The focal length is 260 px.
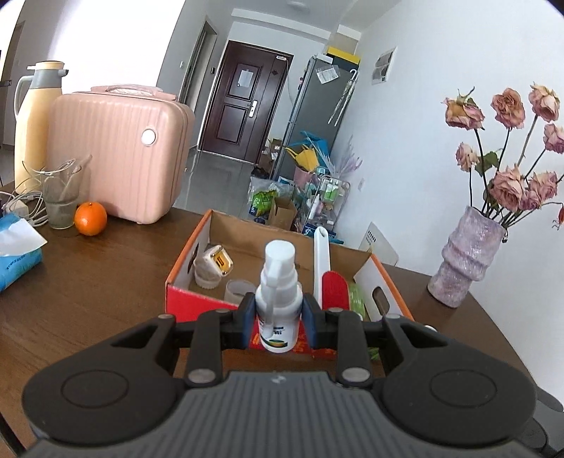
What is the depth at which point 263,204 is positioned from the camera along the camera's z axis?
257.7 centimetres

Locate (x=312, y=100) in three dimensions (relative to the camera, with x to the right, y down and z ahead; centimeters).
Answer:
(36.6, -151.3, 267.7)

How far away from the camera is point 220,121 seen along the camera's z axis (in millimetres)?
4313

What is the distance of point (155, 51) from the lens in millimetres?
1922

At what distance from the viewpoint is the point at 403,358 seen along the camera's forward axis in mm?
63

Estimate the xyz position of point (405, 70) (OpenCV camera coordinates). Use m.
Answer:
(0.880, -1.150, 1.429)

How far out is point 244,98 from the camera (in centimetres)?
415.5

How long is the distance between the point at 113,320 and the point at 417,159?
4.608 ft

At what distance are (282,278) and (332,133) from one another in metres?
3.040

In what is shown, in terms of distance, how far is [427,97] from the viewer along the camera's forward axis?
1151 mm

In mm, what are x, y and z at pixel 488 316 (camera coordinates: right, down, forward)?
(603, 238, 560)

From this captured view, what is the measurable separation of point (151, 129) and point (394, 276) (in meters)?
0.621

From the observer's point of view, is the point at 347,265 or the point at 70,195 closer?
the point at 70,195

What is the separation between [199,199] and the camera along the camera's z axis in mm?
2650

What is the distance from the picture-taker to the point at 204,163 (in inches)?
150.53

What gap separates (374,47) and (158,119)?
9.092ft

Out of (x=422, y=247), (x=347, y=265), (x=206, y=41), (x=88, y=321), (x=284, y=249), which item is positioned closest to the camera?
(x=284, y=249)

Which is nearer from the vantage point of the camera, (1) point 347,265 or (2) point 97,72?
(1) point 347,265

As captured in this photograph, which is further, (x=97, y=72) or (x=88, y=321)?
(x=97, y=72)

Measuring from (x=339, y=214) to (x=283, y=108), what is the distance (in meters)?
2.990

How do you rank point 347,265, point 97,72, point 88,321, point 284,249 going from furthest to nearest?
point 97,72 → point 347,265 → point 88,321 → point 284,249

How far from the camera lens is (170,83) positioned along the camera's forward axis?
2.446m

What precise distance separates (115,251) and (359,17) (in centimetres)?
350.4
